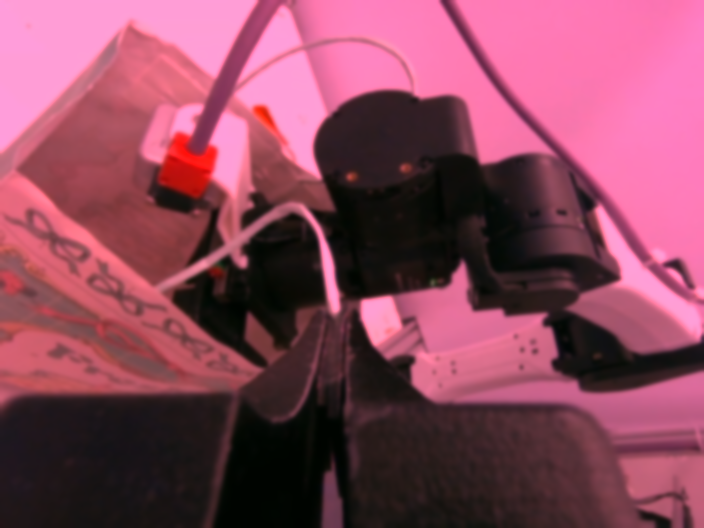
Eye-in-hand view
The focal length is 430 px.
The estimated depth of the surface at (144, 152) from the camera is 7 inches.
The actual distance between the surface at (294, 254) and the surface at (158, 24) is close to 21 inches.
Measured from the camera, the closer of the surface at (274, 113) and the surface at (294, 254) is the surface at (294, 254).
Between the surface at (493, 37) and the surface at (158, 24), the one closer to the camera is the surface at (158, 24).
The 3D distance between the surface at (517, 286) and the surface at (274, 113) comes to 25 inches.
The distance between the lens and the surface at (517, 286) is 9 inches.
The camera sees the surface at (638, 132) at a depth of 26 inches.
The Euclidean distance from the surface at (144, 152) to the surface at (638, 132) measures 29 inches.
